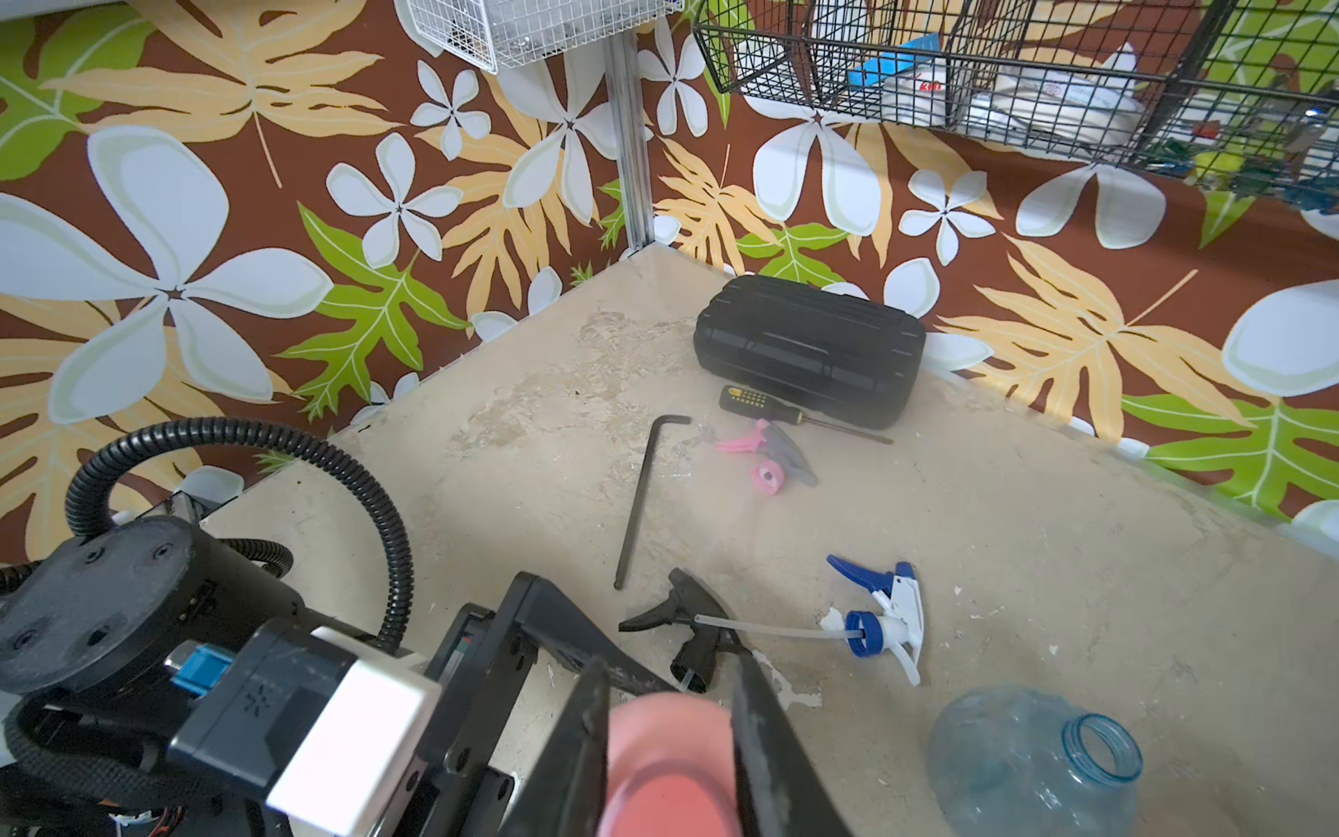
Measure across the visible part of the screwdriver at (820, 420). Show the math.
Actual size: about 18.5 cm
Opposite edges: (721, 396), (886, 437)
Apparent size = sqrt((886 - 721)^2 + (437 - 396)^2) = 170 px
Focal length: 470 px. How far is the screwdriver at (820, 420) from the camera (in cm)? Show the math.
Distance from the camera = focal length * actual size / apparent size = 470 * 18.5 / 170 = 51.1 cm
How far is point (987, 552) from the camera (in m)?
0.425
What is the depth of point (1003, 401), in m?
0.545
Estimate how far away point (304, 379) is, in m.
0.582
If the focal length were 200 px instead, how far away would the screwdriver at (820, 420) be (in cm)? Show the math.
Distance from the camera = focal length * actual size / apparent size = 200 * 18.5 / 170 = 21.8 cm
